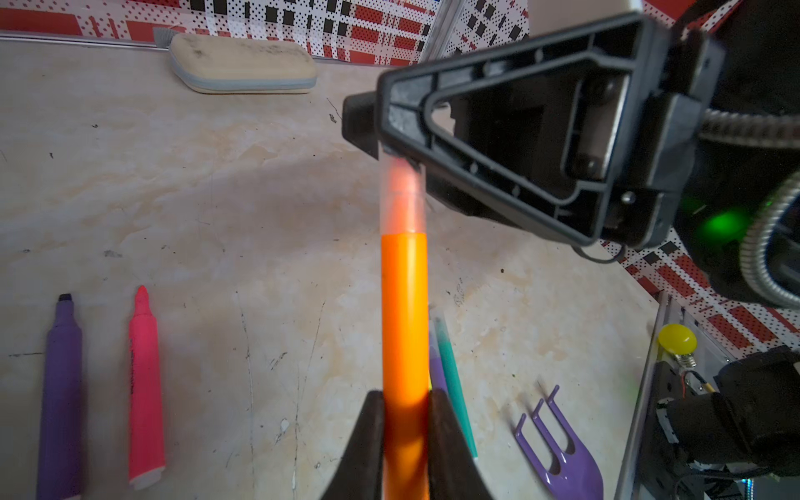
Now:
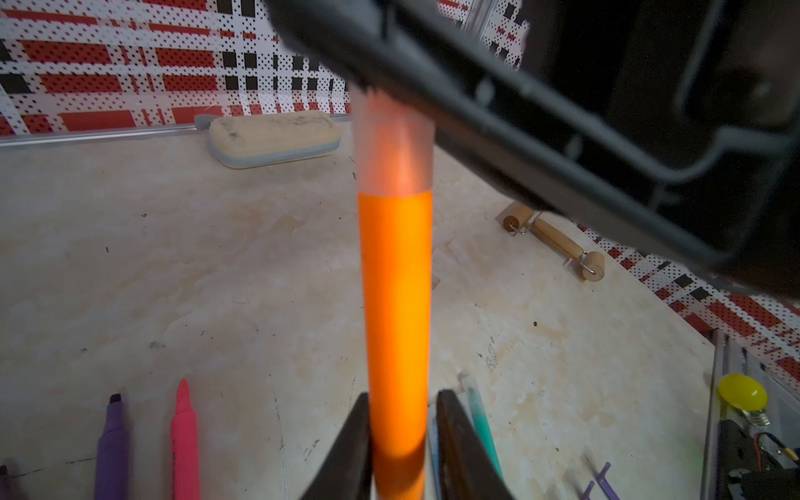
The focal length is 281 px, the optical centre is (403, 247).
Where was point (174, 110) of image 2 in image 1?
[129, 24]
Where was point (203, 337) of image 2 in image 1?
[164, 251]
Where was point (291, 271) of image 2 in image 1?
[261, 199]
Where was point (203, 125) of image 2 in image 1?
[163, 42]
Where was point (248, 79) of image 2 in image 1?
[216, 0]
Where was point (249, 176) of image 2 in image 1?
[216, 102]
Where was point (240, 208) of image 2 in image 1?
[206, 133]
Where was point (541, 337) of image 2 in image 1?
[507, 282]
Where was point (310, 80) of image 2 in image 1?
[286, 13]
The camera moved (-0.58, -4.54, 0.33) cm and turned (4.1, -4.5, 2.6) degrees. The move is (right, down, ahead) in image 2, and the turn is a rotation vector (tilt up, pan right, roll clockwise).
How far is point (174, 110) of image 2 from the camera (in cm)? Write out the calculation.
Match in image 1: (129, 24)
Lens distortion: small, but non-square pixels can throw off triangulation
Estimated depth ≈ 42.9 cm
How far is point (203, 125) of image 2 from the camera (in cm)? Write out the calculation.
Match in image 1: (163, 42)
Lens distortion: small, but non-square pixels can throw off triangulation
Estimated depth ≈ 39.8 cm
